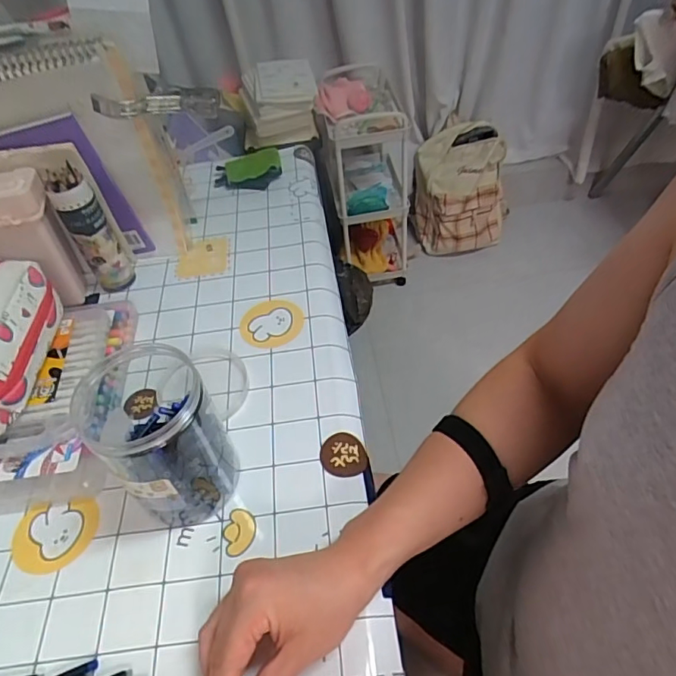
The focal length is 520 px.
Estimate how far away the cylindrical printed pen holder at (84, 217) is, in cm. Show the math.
Endpoints: (56, 169), (124, 289)
Real size: about 17.5 cm
Size in the image = sqrt((124 - 56)^2 + (289 - 169)^2) = 138 px
Depth = focal length * real size / size in the image = 520 * 17.5 / 138 = 65.9 cm
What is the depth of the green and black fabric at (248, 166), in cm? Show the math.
Endpoints: (214, 185), (281, 163)
Real size: about 11.6 cm
Size in the image = sqrt((281 - 214)^2 + (185 - 163)^2) = 71 px
Depth = focal length * real size / size in the image = 520 * 11.6 / 71 = 85.0 cm
